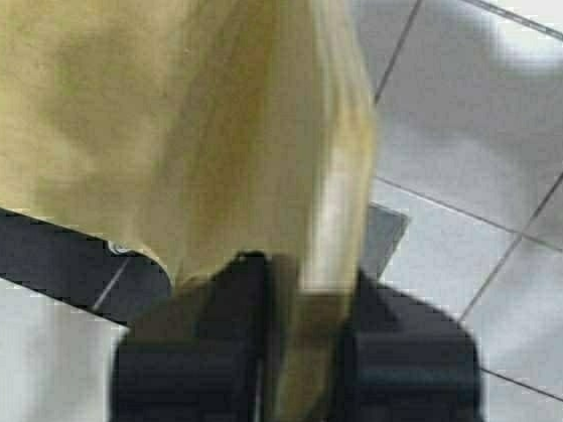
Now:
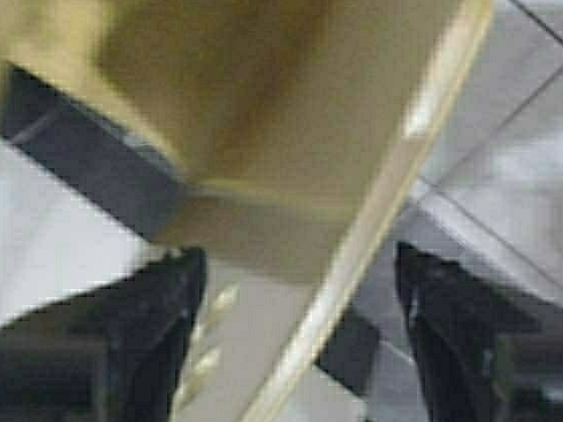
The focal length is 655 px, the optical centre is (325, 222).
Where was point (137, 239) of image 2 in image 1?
[21, 288]
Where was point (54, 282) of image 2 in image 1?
out of view
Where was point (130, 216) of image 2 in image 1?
[12, 267]
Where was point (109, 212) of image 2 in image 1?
out of view
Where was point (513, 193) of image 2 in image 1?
[387, 134]
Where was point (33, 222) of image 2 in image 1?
out of view
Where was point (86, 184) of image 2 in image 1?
out of view
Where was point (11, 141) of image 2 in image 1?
out of view
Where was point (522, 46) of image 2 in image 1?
out of view
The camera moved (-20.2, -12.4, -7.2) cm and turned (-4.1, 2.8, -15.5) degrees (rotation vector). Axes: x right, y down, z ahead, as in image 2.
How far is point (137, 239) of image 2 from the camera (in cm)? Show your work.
Match in image 1: (21, 288)
Lens distortion: small
Without the rotation = (21, 288) rotated by (4.1, -2.8, 15.5) degrees = (-19, 153)
Parallax in x = -19 - 137 = -156 px
Pixels from centre = -19 - 325 = -344 px
Depth = (focal length * move right - pixels from centre * move ahead) / parallax = (655 * (-20.2) - (-344) * (-7.2)) / (-156) = (-13231 - 2476.8) / (-156) = -15707.8 / (-156) = 100.7 cm
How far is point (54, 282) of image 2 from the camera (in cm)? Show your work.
Match in image 1: out of view, so can't triangulate
Depth ≈ 87.3 cm
